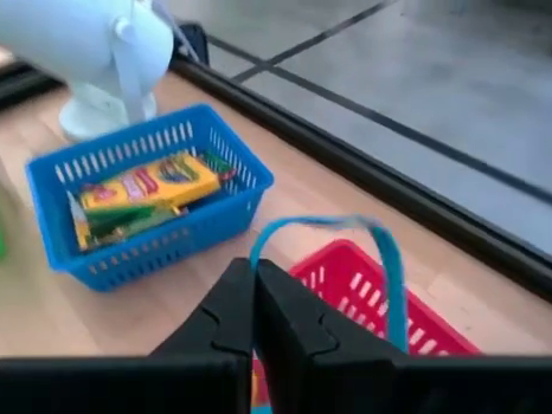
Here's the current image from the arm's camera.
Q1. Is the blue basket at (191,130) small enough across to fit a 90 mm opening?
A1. No.

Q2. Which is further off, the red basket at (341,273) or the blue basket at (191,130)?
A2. The blue basket.

